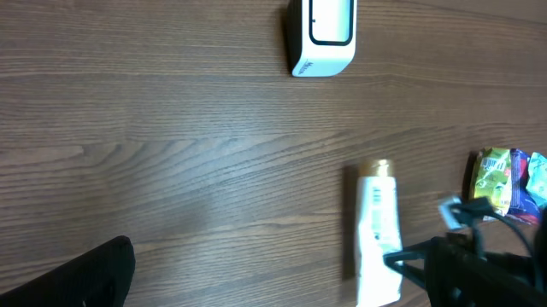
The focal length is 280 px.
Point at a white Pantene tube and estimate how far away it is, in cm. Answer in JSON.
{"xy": [377, 223], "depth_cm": 38.7}
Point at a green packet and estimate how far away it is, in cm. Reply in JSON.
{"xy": [491, 177], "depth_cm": 51.0}
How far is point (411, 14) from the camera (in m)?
0.546
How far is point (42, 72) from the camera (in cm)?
31.6
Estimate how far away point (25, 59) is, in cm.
31.2
